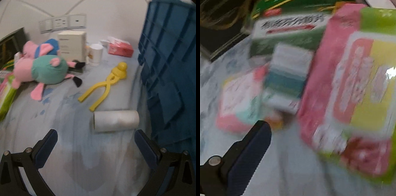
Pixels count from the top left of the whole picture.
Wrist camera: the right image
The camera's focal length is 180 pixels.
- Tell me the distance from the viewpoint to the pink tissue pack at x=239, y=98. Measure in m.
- 0.202 metres
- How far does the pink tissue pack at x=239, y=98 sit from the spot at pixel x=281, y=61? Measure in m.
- 0.074 metres
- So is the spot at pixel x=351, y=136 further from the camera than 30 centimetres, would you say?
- no
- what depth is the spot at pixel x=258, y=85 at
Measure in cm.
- 19.4 centimetres
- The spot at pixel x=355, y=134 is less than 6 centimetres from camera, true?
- no
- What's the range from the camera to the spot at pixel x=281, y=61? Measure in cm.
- 16.4 centimetres
